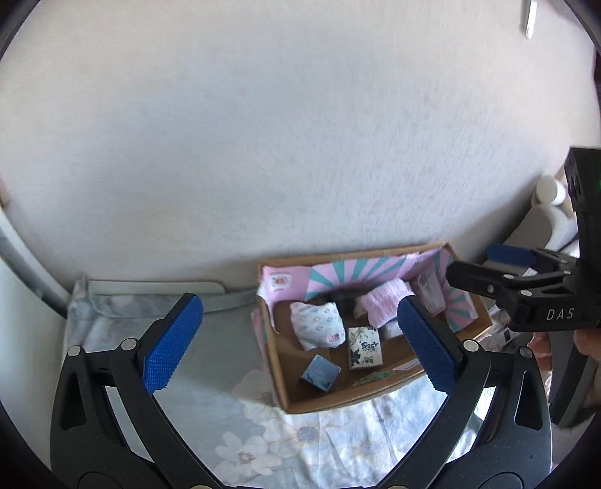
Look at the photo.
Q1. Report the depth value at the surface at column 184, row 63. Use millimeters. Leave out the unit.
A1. 104

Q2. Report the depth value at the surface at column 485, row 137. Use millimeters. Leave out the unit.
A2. 182

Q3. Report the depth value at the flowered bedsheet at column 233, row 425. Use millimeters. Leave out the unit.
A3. 227

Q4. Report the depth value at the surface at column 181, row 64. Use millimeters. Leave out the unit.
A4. 104

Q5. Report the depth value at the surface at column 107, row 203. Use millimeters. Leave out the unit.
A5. 163

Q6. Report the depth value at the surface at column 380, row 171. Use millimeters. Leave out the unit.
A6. 201

